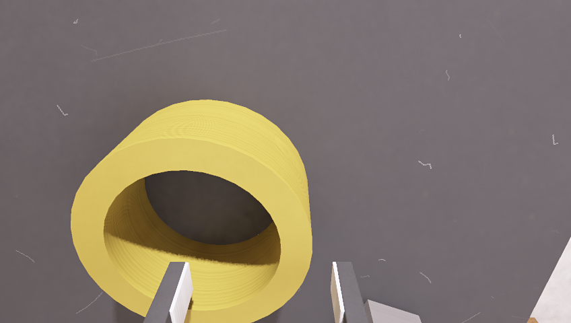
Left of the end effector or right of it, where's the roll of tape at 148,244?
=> left
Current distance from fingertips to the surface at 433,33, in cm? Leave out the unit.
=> 13.2
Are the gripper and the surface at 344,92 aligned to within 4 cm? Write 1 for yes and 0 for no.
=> 0
